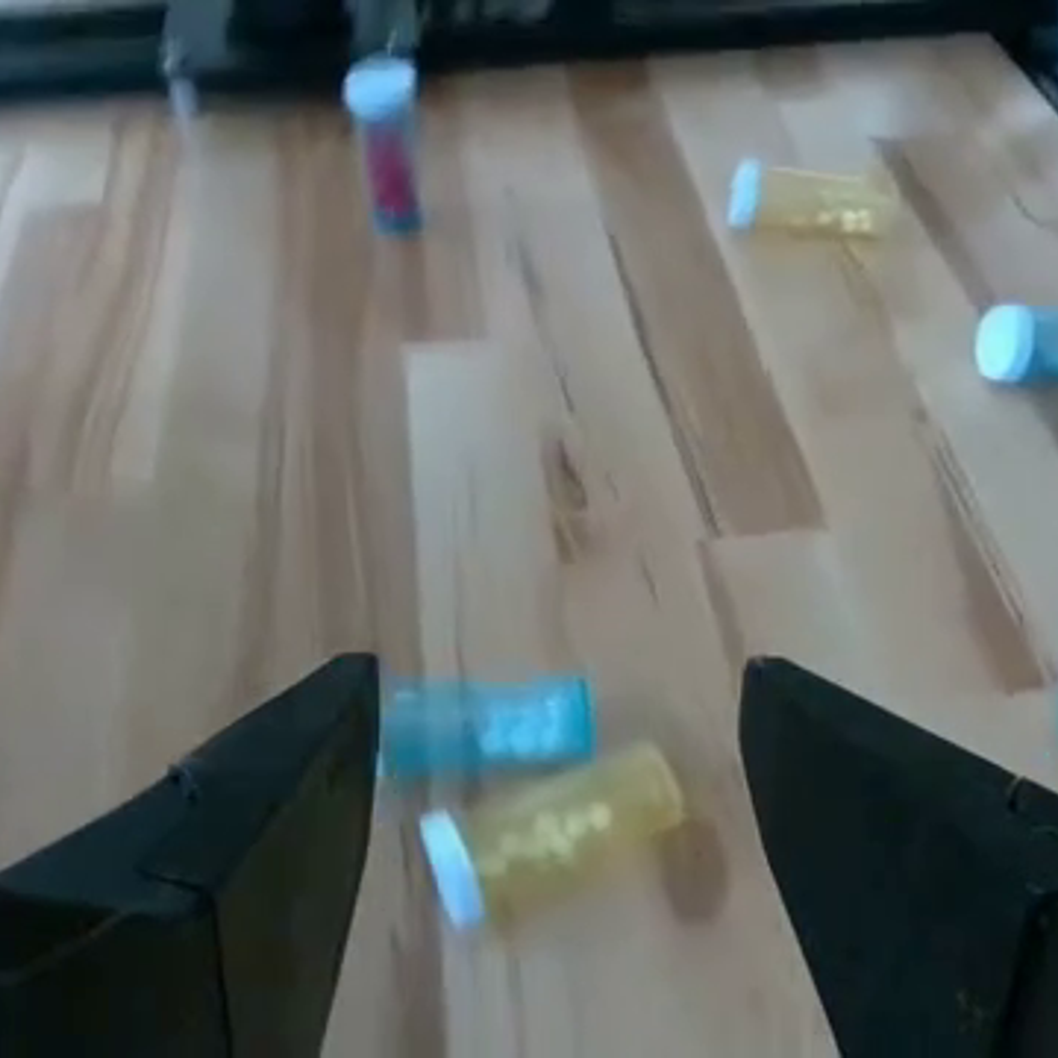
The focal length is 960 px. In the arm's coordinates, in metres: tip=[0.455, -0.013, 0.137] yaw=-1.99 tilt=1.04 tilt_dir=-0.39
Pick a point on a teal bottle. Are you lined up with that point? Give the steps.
Teal bottle: at (486, 724)
Where the gripper would land if lowered straight down: (573, 1013)
Gap right in the picture ≈ -0.019 m
Gap up in the picture ≈ 0.066 m
Picture right, in the arm's axes = (cos(yaw), sin(yaw)) = (cos(-1.99), sin(-1.99)) = (-0.407, -0.913)
Picture up, in the arm's axes = (-sin(yaw), cos(yaw)) = (0.913, -0.407)
Move = gap right * picture right + gap up * picture up = -0.019 * (-0.407, -0.913) + 0.066 * (0.913, -0.407) = (0.068, -0.010) m
Target = tip + move = (0.455, -0.013) + (0.068, -0.010) = (0.523, -0.023) m
Distance to move = sqrt(0.068^2 + (-0.010)^2) = 0.069 m
Lined up (within 0.02 m)? 0.069 >= 0.02, so no
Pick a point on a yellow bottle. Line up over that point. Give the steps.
Yellow bottle: at (548, 833)
Where the gripper would land if lowered straight down: (573, 1013)
Gap right in the picture ≈ -0.004 m
Gap up in the picture ≈ 0.042 m
Picture right, in the arm's axes = (cos(yaw), sin(yaw)) = (cos(-1.99), sin(-1.99)) = (-0.407, -0.913)
Picture up, in the arm's axes = (-sin(yaw), cos(yaw)) = (0.913, -0.407)
Move = gap right * picture right + gap up * picture up = -0.004 * (-0.407, -0.913) + 0.042 * (0.913, -0.407) = (0.040, -0.013) m
Target = tip + move = (0.455, -0.013) + (0.040, -0.013) = (0.495, -0.026) m
Distance to move = sqrt(0.040^2 + (-0.013)^2) = 0.042 m
Lined up to begin with (within 0.02 m)? 0.042 >= 0.02, so no
